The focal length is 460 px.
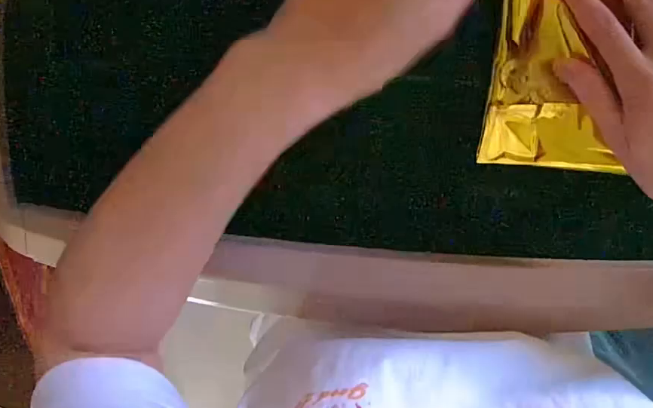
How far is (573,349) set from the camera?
0.850 ft

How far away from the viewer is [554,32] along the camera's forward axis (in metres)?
0.21

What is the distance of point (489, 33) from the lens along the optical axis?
0.23 metres

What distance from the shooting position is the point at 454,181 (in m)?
0.25

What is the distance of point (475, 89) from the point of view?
235mm

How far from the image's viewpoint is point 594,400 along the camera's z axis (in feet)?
0.73

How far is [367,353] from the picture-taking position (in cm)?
24.9
